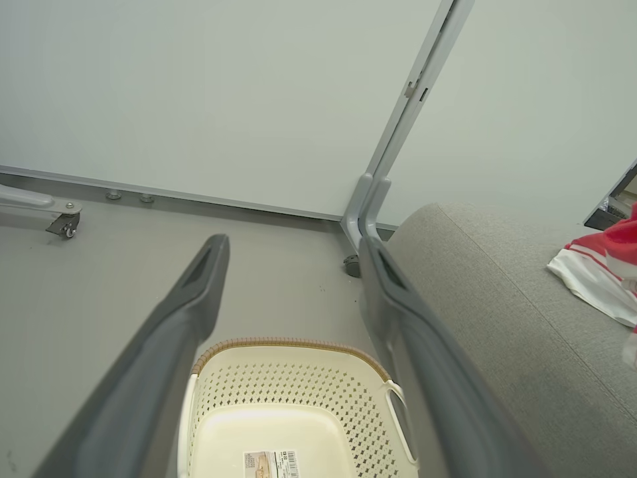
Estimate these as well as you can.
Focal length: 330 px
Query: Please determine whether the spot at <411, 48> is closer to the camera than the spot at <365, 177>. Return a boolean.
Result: True
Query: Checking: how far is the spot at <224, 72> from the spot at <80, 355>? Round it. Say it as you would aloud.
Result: Twenty-five inches
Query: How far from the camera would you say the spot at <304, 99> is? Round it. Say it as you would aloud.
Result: Thirty-one inches
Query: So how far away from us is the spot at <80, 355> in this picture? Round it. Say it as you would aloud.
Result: Twenty inches
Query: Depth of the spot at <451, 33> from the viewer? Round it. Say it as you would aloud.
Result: Thirty-one inches
